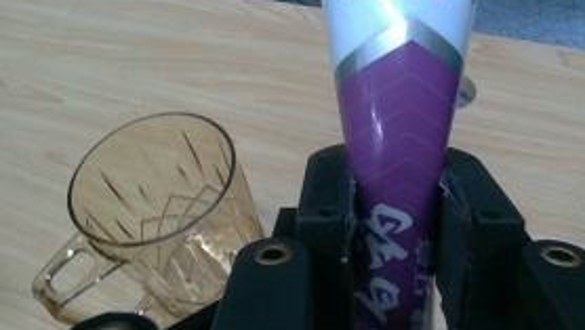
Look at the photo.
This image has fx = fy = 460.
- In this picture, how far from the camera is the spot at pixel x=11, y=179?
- 14.8 inches, roughly.
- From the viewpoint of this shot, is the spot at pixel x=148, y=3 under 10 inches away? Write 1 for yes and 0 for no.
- 0
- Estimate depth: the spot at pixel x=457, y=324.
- Roughly 3.1 inches.
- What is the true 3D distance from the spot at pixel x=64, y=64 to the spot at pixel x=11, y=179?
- roughly 5.5 inches
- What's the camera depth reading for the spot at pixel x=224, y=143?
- Looks like 9.0 inches.
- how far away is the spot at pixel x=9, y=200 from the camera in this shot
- Around 14.3 inches.
